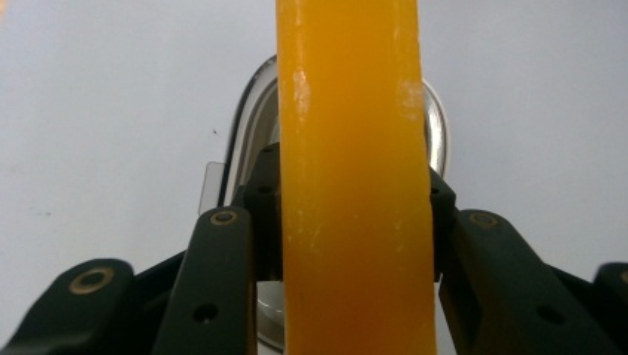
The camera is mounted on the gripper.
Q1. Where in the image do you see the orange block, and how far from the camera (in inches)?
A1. (354, 178), 3 inches

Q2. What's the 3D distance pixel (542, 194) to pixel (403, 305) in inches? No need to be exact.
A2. 6 inches

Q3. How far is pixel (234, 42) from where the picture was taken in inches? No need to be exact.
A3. 7 inches

